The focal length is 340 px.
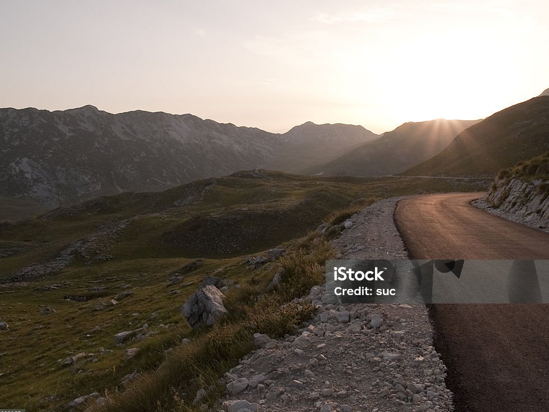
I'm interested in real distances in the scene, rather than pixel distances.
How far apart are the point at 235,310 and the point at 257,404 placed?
673 centimetres

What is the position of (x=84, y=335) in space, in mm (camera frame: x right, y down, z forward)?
(-13326, 9066, 23382)

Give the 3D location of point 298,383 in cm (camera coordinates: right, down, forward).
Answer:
(44, 321, 609)

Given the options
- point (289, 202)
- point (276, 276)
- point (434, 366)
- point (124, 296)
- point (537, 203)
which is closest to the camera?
point (434, 366)

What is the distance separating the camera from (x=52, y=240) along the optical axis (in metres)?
73.7

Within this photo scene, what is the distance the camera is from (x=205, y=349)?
27.9 ft

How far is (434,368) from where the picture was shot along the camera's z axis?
6.23 meters

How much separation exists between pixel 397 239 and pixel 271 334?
11.8 m

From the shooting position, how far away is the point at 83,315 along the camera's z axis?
28860 mm

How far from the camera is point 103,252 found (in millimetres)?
54090

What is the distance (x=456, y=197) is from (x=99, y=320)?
43.2 metres

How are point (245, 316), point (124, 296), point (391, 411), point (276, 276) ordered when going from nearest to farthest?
point (391, 411), point (245, 316), point (276, 276), point (124, 296)

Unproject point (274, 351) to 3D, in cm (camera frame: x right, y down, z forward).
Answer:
(-1, 315, 729)

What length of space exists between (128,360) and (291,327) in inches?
397

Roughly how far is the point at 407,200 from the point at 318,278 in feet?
111

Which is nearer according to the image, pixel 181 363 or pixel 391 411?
pixel 391 411

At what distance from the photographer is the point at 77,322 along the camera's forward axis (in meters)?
27.2

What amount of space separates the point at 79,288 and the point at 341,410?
142 feet

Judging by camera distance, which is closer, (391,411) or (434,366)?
(391,411)

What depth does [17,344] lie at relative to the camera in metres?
24.9

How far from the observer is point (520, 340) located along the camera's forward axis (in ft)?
23.5

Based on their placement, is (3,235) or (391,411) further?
(3,235)

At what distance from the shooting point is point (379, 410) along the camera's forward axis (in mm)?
5255
